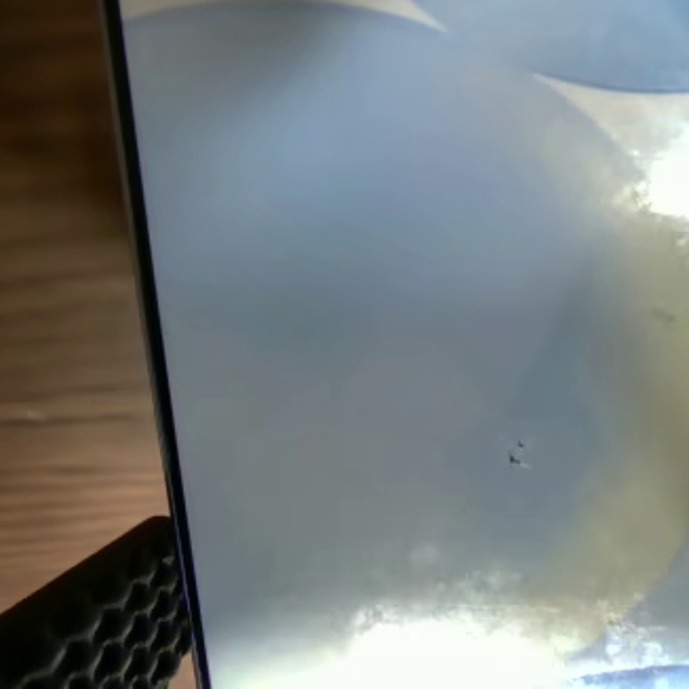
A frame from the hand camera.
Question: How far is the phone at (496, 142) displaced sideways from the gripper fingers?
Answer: right: 0.7 cm

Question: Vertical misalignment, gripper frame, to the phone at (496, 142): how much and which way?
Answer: up: 5.8 cm

